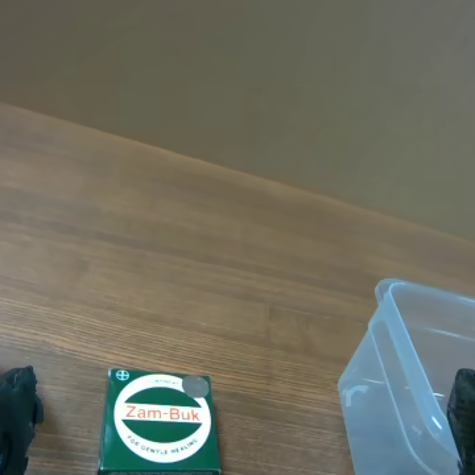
Relative move from jaws to the green Zam-Buk box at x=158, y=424 (centimeters)? Answer in a sentence.
=> Move the gripper 4.9 cm to the left, 12.5 cm down and 9.7 cm forward.
Forward gap along the gripper's axis between gripper tips and the container at x=440, y=331 (centimeters)? Tell me briefly.
=> Still 18.4 cm.
For alignment with the container at x=440, y=331, what lateral step should the arm take (centimeters)? Tell me briefly.
=> Roughly 14.4 cm to the right.
